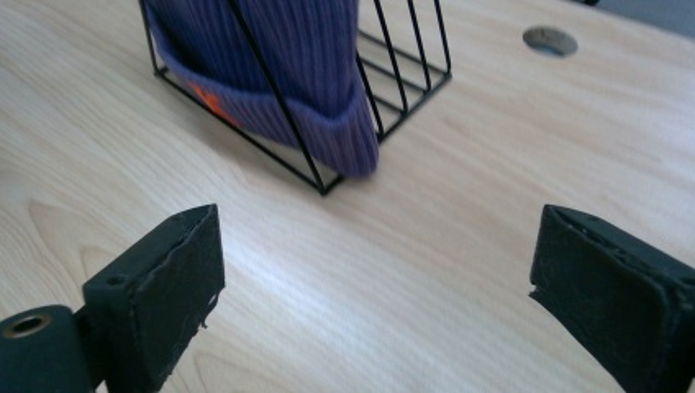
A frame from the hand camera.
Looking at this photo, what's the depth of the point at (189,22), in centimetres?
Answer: ~21.3cm
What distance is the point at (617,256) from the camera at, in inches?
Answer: ~2.6in
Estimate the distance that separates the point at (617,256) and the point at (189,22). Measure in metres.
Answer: ~0.237m
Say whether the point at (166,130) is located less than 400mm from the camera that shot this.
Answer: yes
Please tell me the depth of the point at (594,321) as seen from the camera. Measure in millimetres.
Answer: ~71mm
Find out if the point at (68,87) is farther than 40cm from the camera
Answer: no
